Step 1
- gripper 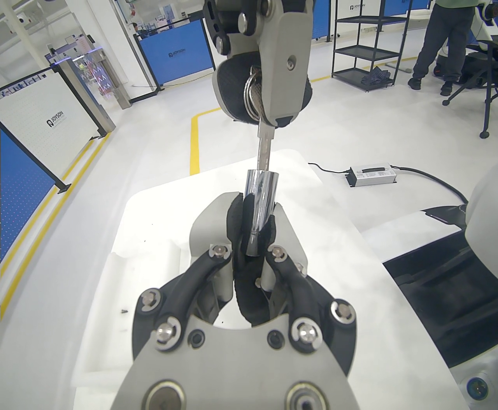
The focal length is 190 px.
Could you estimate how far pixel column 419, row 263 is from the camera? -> Maybe 59.0 centimetres.
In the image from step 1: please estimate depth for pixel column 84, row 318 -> Approximately 102.7 centimetres.
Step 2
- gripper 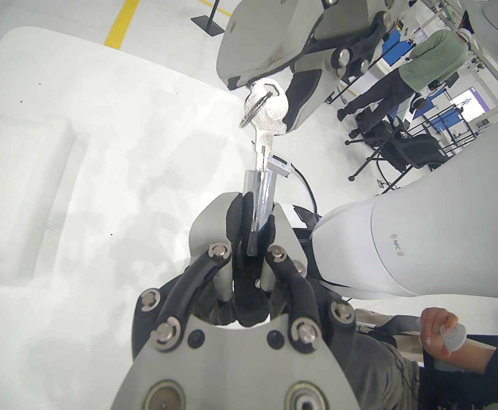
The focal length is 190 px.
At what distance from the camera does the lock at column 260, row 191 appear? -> Roughly 10.6 centimetres.
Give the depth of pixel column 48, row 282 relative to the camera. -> 24.3 centimetres from the camera.
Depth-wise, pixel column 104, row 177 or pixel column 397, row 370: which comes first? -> Looks like pixel column 104, row 177.
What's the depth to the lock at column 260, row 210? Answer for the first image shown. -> 10.5 centimetres.
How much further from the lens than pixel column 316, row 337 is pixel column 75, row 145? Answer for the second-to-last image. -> 252.6 centimetres behind.
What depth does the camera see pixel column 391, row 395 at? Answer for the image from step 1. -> Roughly 21.7 centimetres.
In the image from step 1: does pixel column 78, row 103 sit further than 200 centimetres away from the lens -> yes
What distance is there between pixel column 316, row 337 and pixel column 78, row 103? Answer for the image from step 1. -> Somewhere around 411.9 centimetres.
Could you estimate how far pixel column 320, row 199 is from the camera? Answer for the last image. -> Pixel column 320, row 199 sits about 167.8 centimetres away.
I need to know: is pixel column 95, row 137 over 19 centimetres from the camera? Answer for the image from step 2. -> yes
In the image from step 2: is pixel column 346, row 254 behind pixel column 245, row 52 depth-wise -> yes
